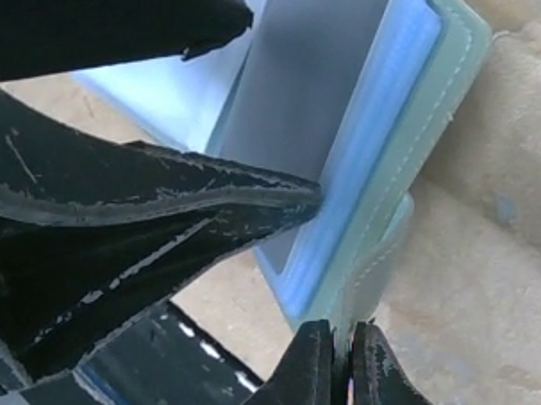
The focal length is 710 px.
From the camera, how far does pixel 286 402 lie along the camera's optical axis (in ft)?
0.318

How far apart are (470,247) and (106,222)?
11.4cm

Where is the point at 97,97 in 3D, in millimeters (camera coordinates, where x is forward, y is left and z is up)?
(282, 65, 40)

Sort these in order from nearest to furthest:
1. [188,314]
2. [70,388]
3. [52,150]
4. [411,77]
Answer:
[52,150] < [411,77] < [188,314] < [70,388]

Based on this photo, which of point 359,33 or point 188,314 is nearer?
point 359,33

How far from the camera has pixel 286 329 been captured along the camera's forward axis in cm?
24.6

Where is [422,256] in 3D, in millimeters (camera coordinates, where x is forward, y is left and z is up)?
(204, -45, -16)

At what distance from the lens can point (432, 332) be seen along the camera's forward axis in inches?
8.15

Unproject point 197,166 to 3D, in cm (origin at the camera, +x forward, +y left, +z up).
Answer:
(13.9, 1.4, 0.7)

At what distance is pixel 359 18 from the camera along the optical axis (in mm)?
172

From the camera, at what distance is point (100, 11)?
17.9 cm

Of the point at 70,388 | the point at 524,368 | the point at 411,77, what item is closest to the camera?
the point at 411,77

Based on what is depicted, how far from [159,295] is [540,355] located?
4.10 inches

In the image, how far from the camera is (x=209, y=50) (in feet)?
0.671

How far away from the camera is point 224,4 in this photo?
0.622 ft

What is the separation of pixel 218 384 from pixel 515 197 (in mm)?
143

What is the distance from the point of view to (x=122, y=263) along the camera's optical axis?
0.144 meters

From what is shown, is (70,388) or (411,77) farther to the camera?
(70,388)

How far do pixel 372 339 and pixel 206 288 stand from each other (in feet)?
0.480

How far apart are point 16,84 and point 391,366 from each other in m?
0.252

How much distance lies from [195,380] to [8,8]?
0.531 feet

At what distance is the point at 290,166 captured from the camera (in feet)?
0.643
